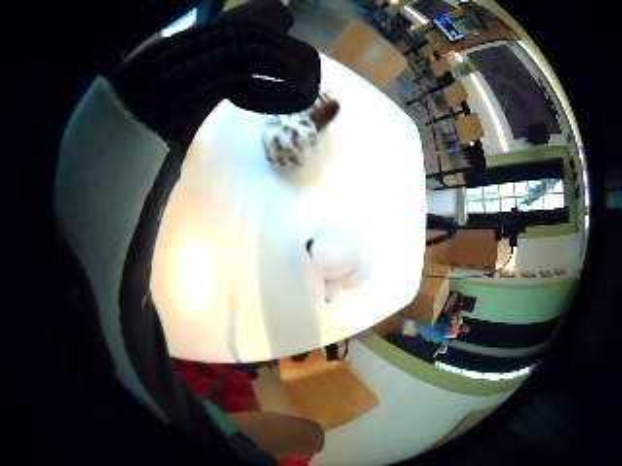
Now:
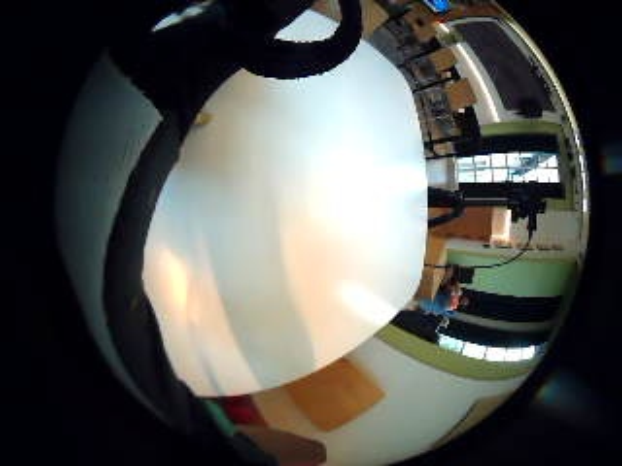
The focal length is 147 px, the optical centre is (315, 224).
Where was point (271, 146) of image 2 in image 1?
[336, 191]
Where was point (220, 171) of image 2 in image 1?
[313, 198]
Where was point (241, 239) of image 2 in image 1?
[315, 234]
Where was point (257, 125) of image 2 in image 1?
[332, 178]
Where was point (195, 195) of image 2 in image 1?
[299, 206]
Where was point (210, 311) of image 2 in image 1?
[283, 272]
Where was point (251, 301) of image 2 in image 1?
[308, 271]
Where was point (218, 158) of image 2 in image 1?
[313, 191]
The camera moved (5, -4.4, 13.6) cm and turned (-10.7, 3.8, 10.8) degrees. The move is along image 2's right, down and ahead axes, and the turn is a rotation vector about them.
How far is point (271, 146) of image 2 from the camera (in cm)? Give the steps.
In image 1: (336, 191)
Lens distortion: too large to triangulate
Depth by eye ≈ 13.2 cm
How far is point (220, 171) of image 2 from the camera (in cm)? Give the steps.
In image 1: (313, 198)
Lens distortion: too large to triangulate
Depth by eye ≈ 11.2 cm
